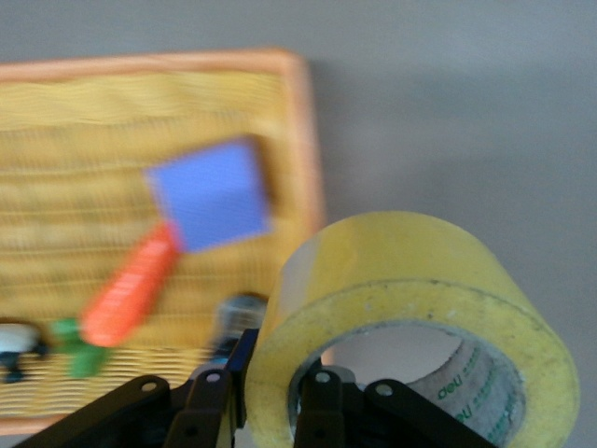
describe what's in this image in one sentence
A black gripper is at a roll of yellow tape over a grey surface, next to a blurry woven tray holding a blue block, an orange toy carrot and a few other small items.
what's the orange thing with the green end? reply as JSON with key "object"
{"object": "toy carrot"}
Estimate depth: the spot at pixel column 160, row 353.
The camera is separated from the spot at pixel column 160, row 353 by 335 mm.
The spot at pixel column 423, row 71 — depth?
The camera depth at the spot at pixel column 423, row 71 is 264 mm.
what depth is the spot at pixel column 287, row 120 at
As far as I can tell, the spot at pixel column 287, row 120 is 226 mm from the camera.
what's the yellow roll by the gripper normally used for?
sealing boxes or packages
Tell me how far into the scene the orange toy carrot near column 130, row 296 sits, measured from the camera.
From the lens, the orange toy carrot near column 130, row 296 is about 277 mm away.
